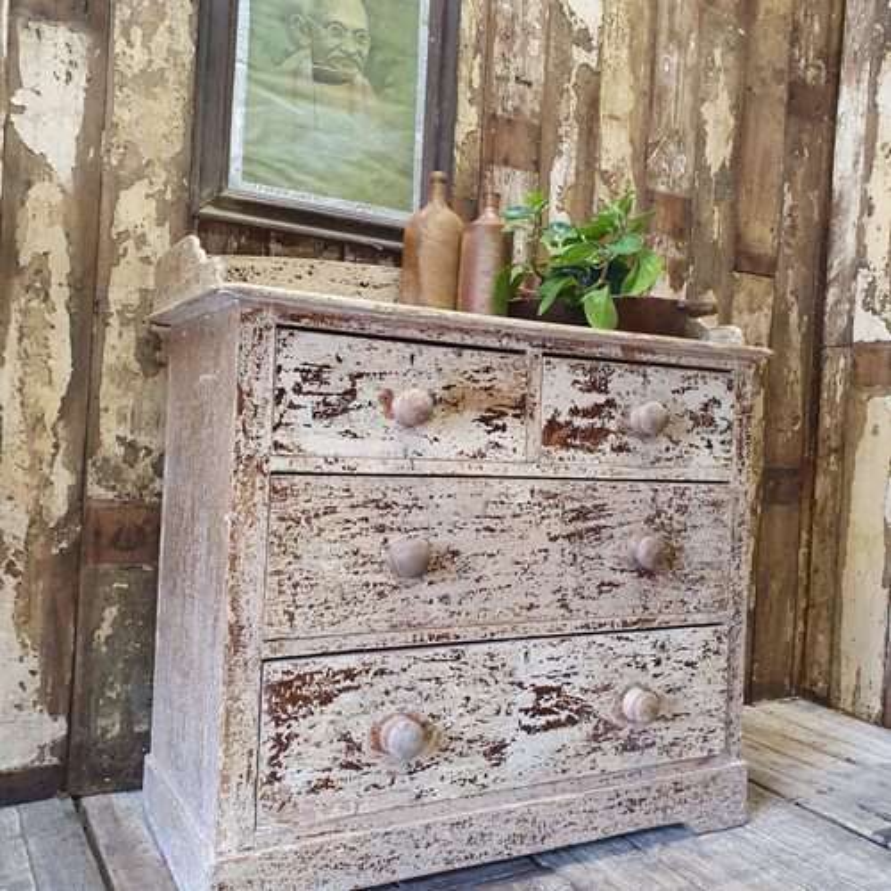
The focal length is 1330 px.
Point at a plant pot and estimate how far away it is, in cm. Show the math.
Position in the image: (628, 314)
Endpoints: (508, 310), (717, 310)
Apparent size = 717 − 508 = 209 px
Actual size ≈ 36.5 cm
Distance from the camera = focal length × actual size / apparent size = 1330 × 36.5 / 209 = 232.3 cm
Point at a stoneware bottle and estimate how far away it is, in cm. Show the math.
Position in the image: (432, 250)
Endpoints: (428, 305), (439, 171)
Apparent size = √((439 − 428)² + (305 − 171)²) = 134 px
Actual size ≈ 23.8 cm
Distance from the camera = focal length × actual size / apparent size = 1330 × 23.8 / 134 = 236.2 cm
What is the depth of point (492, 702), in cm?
213.7
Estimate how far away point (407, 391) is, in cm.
205.3
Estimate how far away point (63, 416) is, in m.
2.340
